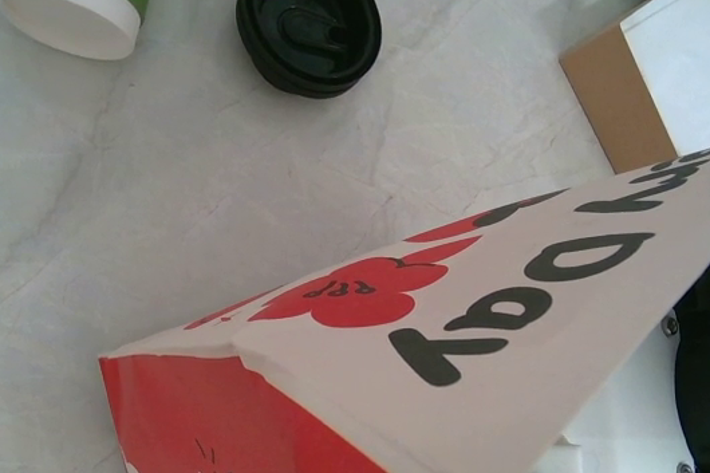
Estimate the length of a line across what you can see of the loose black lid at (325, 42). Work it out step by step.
Physical size: about 8.8 cm
Edges: (243, 42), (381, 42)
Size in pixels = 381 - 243 = 138 px
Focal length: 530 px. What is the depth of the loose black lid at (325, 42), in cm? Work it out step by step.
Distance = focal length * physical size / size in pixels = 530 * 8.8 / 138 = 33.8 cm
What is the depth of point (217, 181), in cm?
31.8
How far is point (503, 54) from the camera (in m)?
0.427
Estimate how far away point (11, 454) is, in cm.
26.2
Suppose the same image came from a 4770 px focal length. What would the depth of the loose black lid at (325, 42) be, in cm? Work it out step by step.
Distance = focal length * physical size / size in pixels = 4770 * 8.8 / 138 = 304.2 cm
